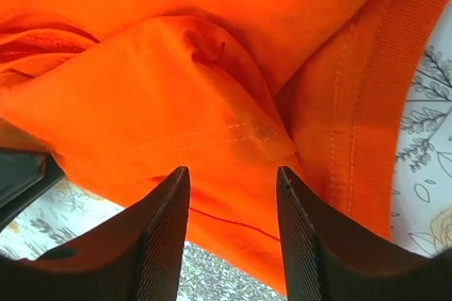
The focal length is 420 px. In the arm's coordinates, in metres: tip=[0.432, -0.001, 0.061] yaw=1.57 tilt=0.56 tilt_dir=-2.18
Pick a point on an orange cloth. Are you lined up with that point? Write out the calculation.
Orange cloth: pixel (140, 20)
Going straight down, the gripper lands at: (260, 141)
Gap right in the image ≈ -0.063 m
Gap up in the image ≈ 0.036 m
Image right, in the arm's axes = (cos(yaw), sin(yaw)) = (cos(1.57), sin(1.57)) = (0.001, 1.000)
Image up, in the arm's axes = (-sin(yaw), cos(yaw)) = (-1.000, 0.001)
Move = gap right × image right + gap up × image up = -0.063 × (0.001, 1.000) + 0.036 × (-1.000, 0.001) = (-0.036, -0.063) m
New position = tip + move = (0.432, -0.001) + (-0.036, -0.063) = (0.396, -0.064) m
Distance to move = √((-0.036)² + (-0.063)²) = 0.073 m
Lined up (within 0.02 m)? 0.073 ≥ 0.02, so no
